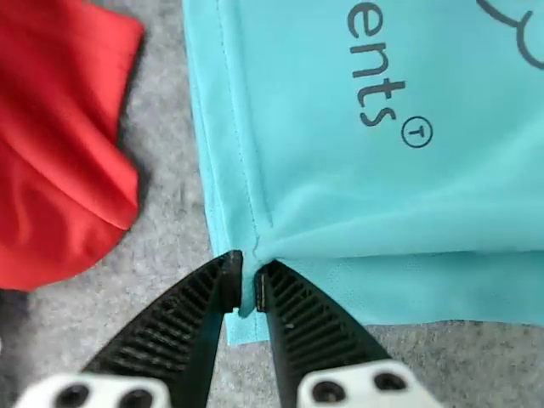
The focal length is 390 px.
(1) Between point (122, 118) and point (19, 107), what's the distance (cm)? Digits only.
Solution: 3.6
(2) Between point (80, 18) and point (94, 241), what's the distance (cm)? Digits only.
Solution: 8.6
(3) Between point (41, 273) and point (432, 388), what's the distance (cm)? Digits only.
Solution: 16.7
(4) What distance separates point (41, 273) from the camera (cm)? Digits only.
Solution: 15.1
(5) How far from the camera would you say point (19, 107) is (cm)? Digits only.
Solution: 14.2
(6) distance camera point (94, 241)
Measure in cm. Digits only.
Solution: 15.5
